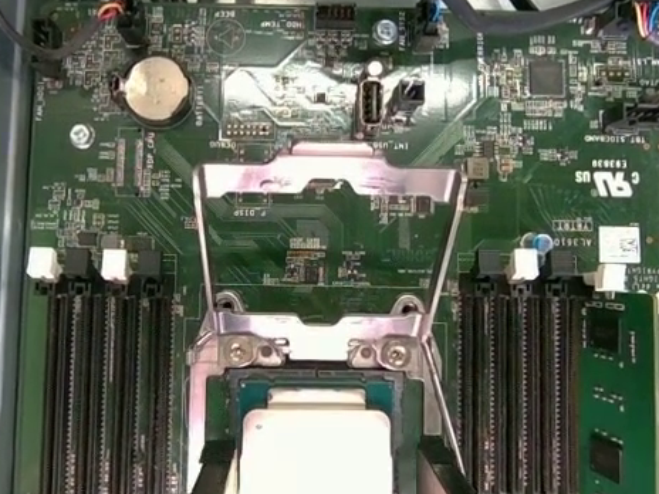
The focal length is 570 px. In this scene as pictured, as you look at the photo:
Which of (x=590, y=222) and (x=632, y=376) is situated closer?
(x=632, y=376)

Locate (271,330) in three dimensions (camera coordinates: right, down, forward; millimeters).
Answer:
(-17, 24, 165)

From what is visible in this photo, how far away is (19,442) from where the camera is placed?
0.16 meters

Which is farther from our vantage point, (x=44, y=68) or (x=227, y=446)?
(x=44, y=68)

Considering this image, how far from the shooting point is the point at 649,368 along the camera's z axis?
0.483 ft

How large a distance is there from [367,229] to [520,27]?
3.03 inches

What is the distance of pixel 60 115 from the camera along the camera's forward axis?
17.0 centimetres

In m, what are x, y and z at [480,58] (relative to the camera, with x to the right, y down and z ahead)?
(0.048, -0.060, 0.180)

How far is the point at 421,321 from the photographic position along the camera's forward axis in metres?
0.17

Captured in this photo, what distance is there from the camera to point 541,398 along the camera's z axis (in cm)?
17.3

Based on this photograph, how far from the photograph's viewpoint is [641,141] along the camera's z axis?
183 mm

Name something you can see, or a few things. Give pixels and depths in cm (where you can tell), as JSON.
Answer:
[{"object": "cpu cover", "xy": [334, 169]}, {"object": "round coin battery", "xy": [154, 94], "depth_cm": 16.7}]

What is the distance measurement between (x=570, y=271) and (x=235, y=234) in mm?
97

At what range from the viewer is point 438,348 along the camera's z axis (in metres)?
0.17

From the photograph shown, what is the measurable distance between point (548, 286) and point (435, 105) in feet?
0.21

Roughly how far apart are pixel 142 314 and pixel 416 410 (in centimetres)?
8.7

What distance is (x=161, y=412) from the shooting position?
167 mm
